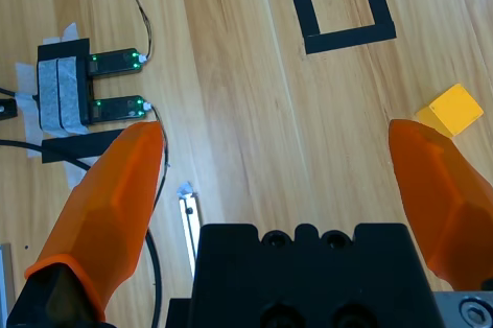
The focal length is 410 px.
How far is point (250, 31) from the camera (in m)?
0.45
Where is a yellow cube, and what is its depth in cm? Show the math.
Pixel: (453, 111)
Edge pixels: (437, 98), (462, 129)
Size in the image = √((462 − 437)² + (129 − 98)²) = 40 px
Physical size ≈ 3.7 cm
Distance from the camera = focal length × physical size ÷ size in the image = 410 × 3.7 ÷ 40 = 37.9 cm
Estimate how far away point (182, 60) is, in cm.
44.1
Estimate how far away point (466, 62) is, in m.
0.45
